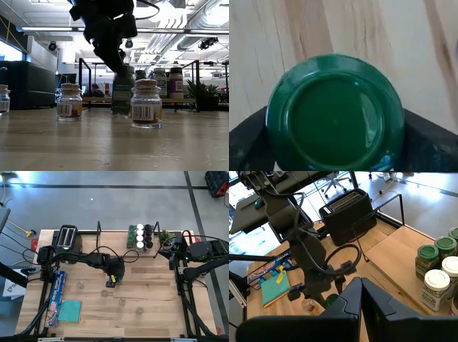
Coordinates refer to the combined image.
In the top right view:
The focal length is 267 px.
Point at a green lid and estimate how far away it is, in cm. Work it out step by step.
Position in the image: (336, 121)
Edge pixels: (268, 138), (403, 111)
Apparent size = √((403 - 268)² + (138 - 111)²) = 138 px
Physical size ≈ 4.2 cm
Depth = focal length · physical size / apparent size = 267 · 4.2 / 138 = 8.1 cm
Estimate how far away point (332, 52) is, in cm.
20.4
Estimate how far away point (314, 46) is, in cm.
20.4
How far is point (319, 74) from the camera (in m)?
0.082
